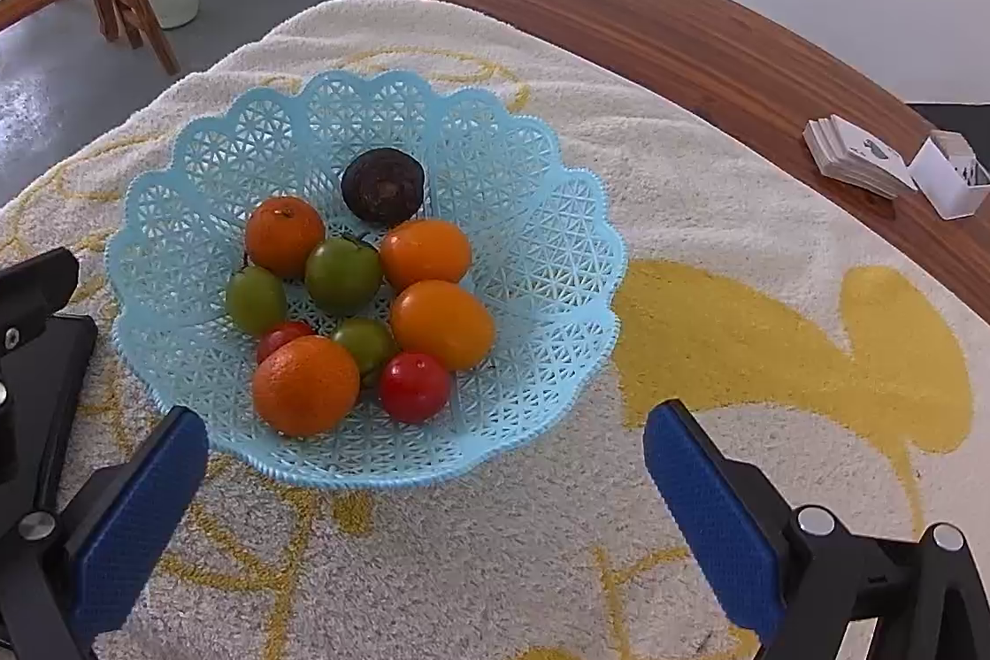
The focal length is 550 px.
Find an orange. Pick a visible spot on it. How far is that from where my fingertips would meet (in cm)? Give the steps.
Where the fingertips would meet: at (430, 404), depth ≈ 12.9 cm
Orange: at (438, 318), depth ≈ 21.6 cm
Ahead = object depth − fingertip depth = 21.6 − 12.9 = 8.7 cm
Right of the fingertips ≈ 0.4 cm
Down from the fingertips ≈ -1.1 cm
Total distance = √(ahead² + right² + down²) = √(8.7² + 0.4² + (-1.1)²) = 8.8 cm
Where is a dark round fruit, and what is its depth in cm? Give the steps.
Pixel: (384, 186)
Opposite edges: (341, 187), (423, 187)
Size in the image = 423 − 341 = 82 px
Physical size ≈ 4.1 cm
Depth = focal length × physical size ÷ size in the image = 550 × 4.1 ÷ 82 = 27.5 cm
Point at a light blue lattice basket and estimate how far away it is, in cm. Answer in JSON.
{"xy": [551, 257], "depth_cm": 24.7}
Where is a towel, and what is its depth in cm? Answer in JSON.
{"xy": [517, 629], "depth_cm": 16.7}
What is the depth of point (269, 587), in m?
0.17
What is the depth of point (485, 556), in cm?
18.6
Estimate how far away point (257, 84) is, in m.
0.35
